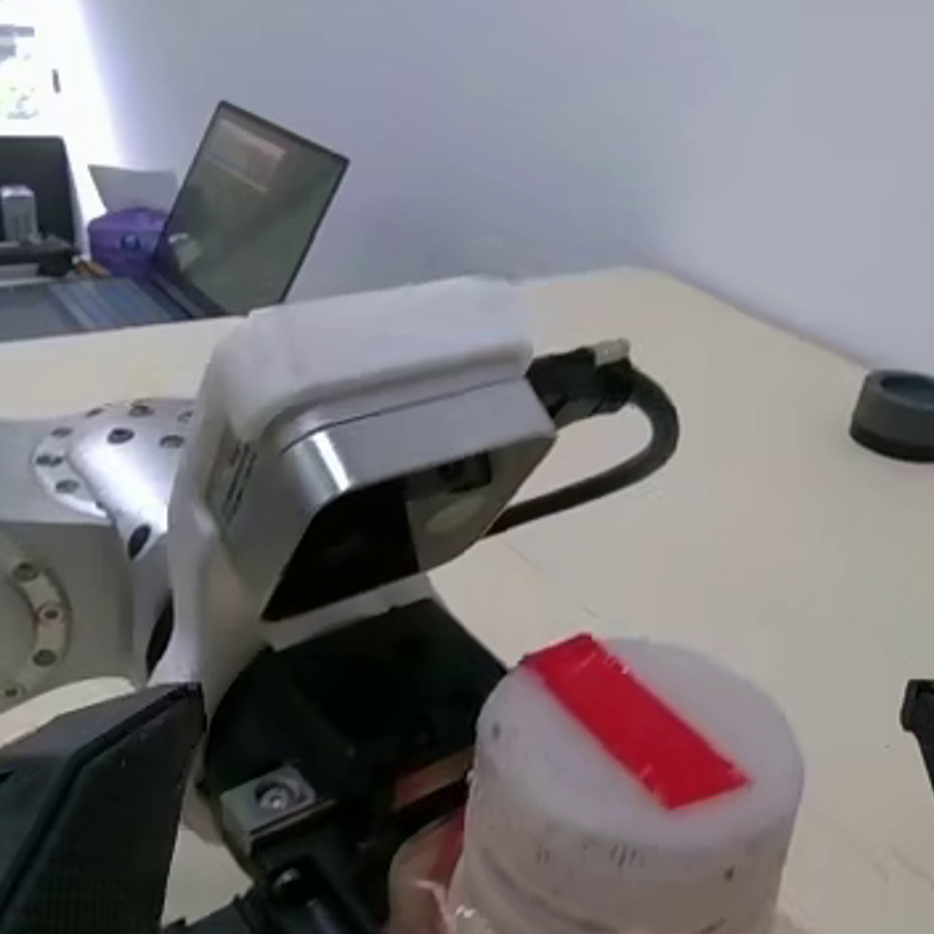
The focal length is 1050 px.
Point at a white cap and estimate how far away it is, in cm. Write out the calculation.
Pixel: (627, 895)
Edge pixels: (473, 788), (786, 851)
Size in pixels = √((786 - 473)² + (851 - 788)²) = 319 px
Real size ≈ 3.9 cm
Depth = focal length · real size / size in pixels = 1050 · 3.9 / 319 = 12.8 cm
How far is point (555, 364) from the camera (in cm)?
18.2
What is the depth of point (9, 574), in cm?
21.0
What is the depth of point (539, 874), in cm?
12.8
